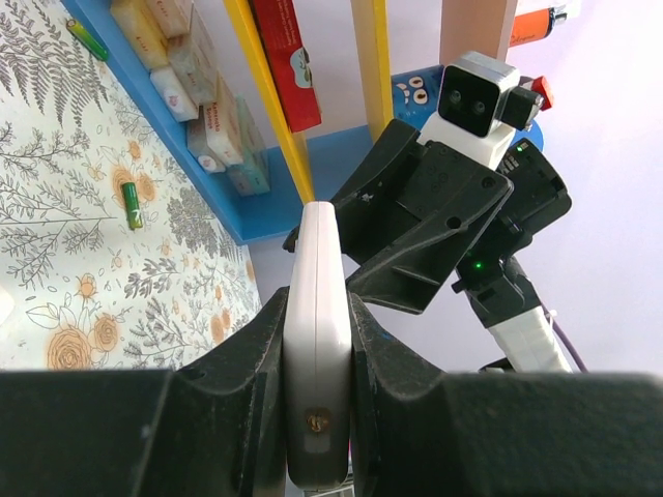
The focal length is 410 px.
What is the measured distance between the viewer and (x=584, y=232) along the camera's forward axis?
2.561ft

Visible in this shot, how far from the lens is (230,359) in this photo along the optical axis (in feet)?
0.275

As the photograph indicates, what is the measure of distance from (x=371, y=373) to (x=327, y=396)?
2.1 centimetres

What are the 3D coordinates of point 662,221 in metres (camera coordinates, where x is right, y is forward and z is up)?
(0.641, 0.758, 0.059)

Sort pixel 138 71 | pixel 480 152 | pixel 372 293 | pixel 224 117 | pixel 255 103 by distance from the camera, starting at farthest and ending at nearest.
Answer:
pixel 255 103 → pixel 224 117 → pixel 138 71 → pixel 480 152 → pixel 372 293

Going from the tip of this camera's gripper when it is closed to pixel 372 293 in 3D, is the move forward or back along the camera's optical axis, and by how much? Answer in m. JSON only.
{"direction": "forward", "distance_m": 0.076}

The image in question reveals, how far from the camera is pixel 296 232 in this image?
22.5 cm

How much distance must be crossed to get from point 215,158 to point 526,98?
1.326ft

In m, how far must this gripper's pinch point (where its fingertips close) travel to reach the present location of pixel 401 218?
0.146

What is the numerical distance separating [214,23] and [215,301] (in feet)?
1.683

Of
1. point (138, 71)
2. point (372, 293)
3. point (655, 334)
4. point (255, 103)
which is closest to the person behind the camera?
point (372, 293)

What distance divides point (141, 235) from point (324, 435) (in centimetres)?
34.9

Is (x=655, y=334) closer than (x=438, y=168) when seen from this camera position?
No

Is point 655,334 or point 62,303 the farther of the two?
point 655,334

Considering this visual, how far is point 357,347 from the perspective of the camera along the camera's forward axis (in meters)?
0.092

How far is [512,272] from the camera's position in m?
0.359

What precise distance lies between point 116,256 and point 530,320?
388 millimetres

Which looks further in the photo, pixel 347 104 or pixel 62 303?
pixel 347 104

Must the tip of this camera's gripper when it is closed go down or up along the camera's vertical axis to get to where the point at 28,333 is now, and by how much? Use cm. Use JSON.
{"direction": "down", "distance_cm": 3.1}

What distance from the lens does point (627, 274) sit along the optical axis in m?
0.787

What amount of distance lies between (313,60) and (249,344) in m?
0.793

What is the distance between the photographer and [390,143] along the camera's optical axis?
0.269m

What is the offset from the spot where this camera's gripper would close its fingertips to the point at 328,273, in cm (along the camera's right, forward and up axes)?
(0.3, -2.9, 1.2)

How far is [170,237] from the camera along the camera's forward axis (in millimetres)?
451

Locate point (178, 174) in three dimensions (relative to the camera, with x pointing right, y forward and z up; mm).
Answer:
(-181, 507, 97)

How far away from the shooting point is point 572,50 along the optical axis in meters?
0.717

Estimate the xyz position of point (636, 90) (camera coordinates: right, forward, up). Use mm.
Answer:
(563, 722, 291)
